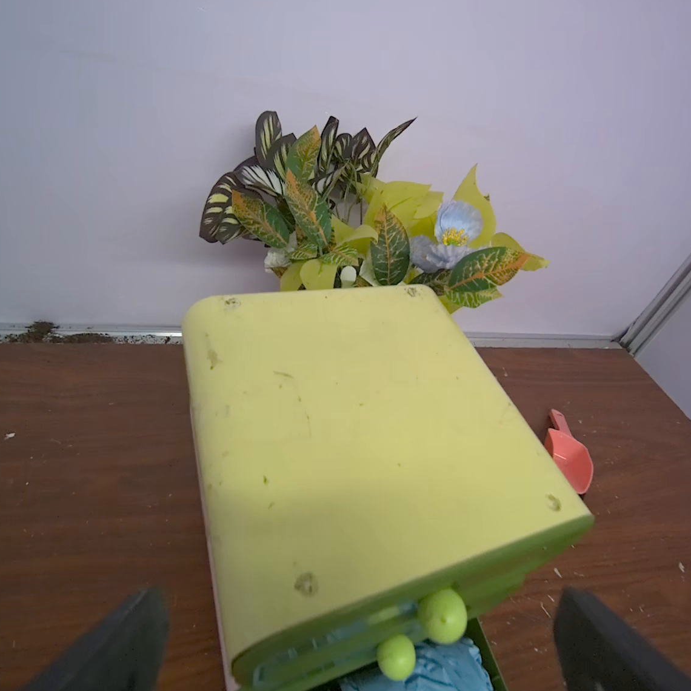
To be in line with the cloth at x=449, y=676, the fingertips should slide 3 inches to the right.
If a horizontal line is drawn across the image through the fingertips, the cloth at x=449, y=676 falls below it.
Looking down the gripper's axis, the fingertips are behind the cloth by 4 inches.
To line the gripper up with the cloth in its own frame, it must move 9 inches down.
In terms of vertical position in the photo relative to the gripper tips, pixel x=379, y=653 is further down.
